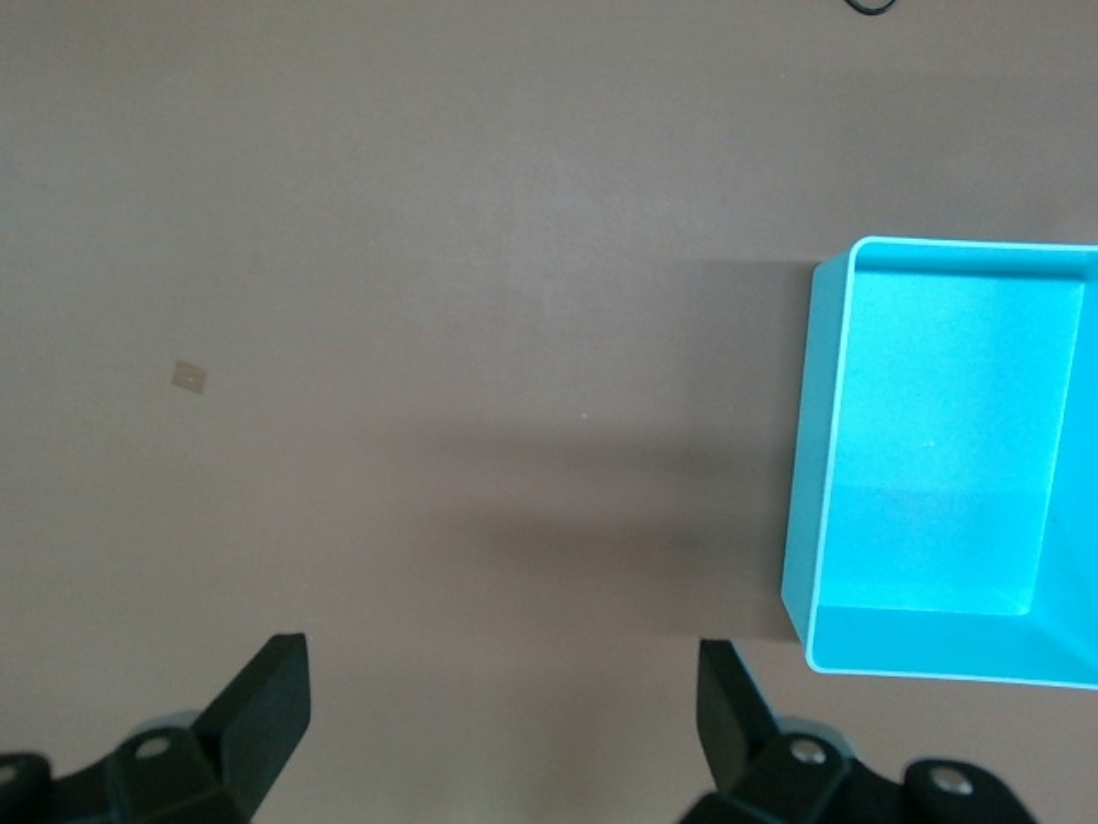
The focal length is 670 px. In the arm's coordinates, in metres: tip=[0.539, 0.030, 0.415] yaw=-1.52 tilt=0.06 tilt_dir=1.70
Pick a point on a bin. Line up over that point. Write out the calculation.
Bin: at (826, 448)
Where the gripper would land: (564, 425)
Offset right in the image ≈ 0.193 m
Offset up in the image ≈ -0.005 m
Image right, in the arm's axes = (cos(yaw), sin(yaw)) = (cos(-1.52), sin(-1.52)) = (0.051, -0.999)
Image up, in the arm's axes = (-sin(yaw), cos(yaw)) = (0.999, 0.051)
Move = offset right * image right + offset up * image up = 0.193 * (0.051, -0.999) + (-0.005) * (0.999, 0.051) = (0.005, -0.193) m
Goal = tip + move = (0.539, 0.030) + (0.005, -0.193) = (0.544, -0.163) m
Length of the move = sqrt(0.005^2 + (-0.193)^2) = 0.193 m
Already lined up (within 0.02 m)? 0.193 >= 0.02, so no
